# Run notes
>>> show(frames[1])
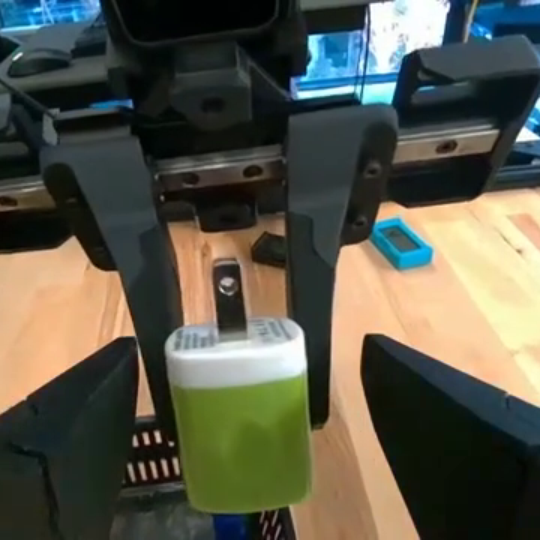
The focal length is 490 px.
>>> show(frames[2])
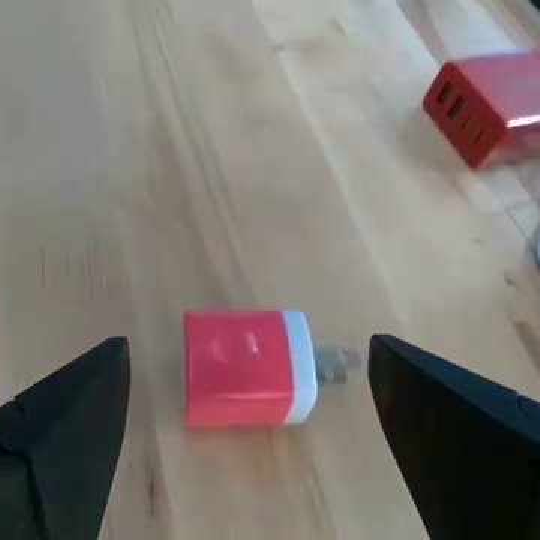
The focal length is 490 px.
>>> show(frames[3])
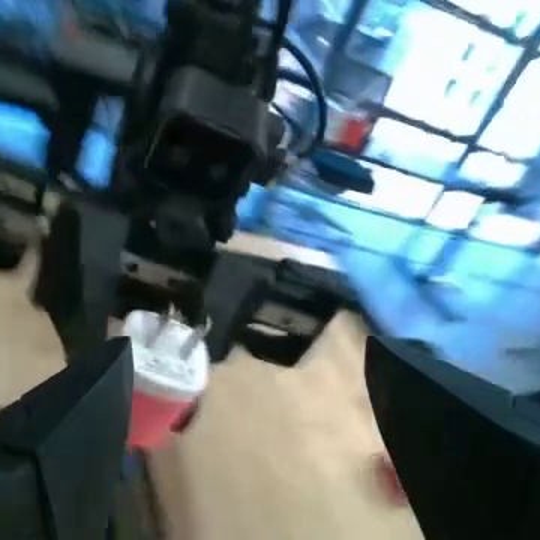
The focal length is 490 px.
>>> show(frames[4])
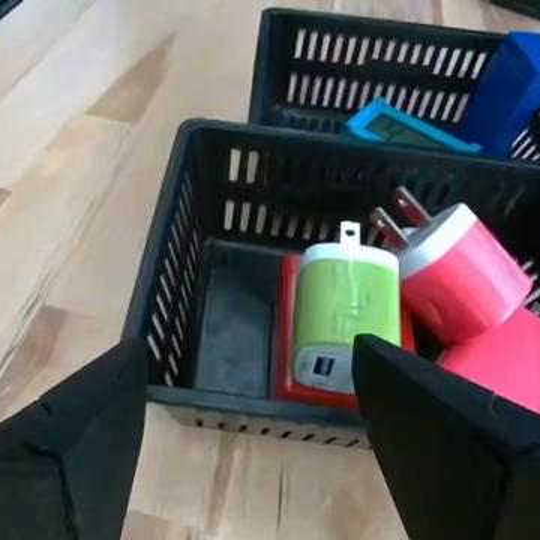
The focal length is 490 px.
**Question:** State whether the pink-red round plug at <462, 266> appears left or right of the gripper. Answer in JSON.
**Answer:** {"value": "right"}

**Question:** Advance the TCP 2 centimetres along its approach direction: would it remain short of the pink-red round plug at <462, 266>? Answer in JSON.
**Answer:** {"value": true}

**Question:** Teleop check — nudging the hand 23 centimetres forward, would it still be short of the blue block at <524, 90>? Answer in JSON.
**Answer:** {"value": false}

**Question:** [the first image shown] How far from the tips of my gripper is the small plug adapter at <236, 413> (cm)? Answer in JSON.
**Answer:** {"value_cm": 2.2}

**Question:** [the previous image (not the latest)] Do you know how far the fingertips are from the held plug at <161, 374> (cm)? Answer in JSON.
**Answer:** {"value_cm": 4.6}

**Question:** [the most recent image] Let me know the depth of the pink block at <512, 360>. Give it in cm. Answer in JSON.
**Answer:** {"value_cm": 14.2}

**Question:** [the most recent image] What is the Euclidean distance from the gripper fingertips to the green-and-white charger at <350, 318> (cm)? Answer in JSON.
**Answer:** {"value_cm": 3.2}

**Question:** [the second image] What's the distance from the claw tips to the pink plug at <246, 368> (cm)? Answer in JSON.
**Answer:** {"value_cm": 1.5}

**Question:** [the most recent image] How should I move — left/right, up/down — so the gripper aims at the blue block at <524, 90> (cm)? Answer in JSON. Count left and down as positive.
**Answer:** {"left_cm": -12.8, "down_cm": -5.5}

